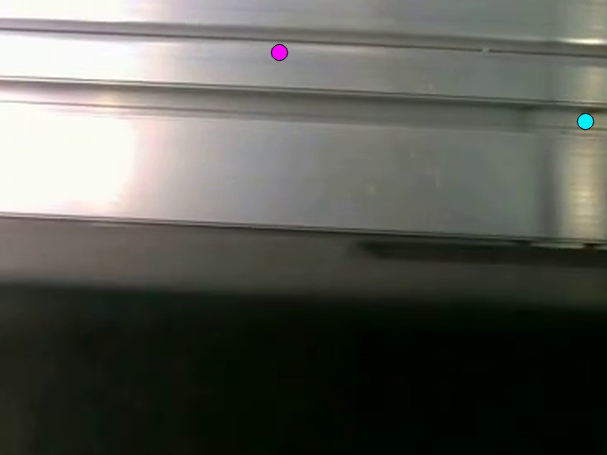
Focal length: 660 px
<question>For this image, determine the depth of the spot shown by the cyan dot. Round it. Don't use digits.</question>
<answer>Eight inches.</answer>
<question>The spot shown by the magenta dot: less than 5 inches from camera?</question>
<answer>No.</answer>
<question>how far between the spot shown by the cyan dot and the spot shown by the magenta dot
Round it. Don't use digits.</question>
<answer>Four inches.</answer>
